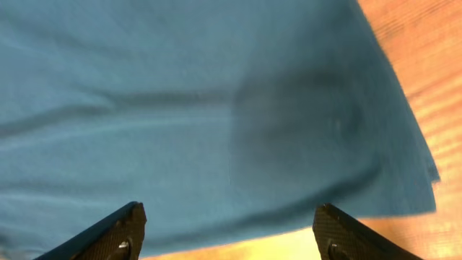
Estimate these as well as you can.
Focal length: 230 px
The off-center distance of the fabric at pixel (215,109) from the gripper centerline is 12 millimetres to the left.
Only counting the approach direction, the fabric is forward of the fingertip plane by 108 millimetres.
